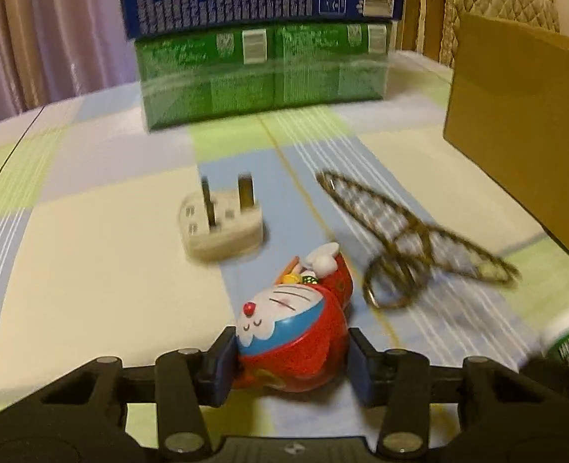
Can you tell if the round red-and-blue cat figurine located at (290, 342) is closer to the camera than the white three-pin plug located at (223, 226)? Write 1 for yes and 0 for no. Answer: 1
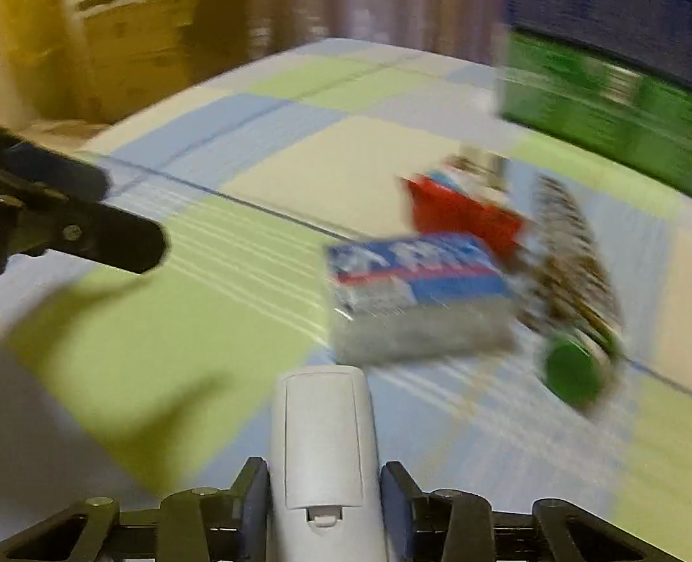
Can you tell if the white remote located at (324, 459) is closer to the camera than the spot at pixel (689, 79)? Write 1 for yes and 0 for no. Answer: 1
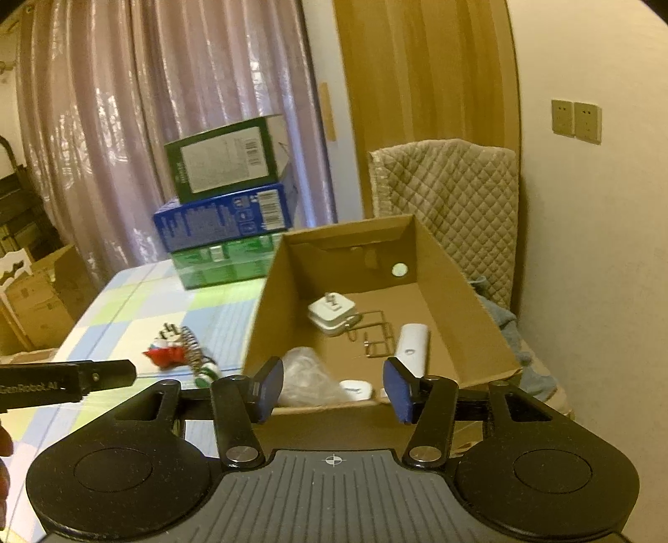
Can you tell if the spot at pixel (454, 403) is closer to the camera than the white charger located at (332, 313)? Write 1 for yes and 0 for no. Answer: 1
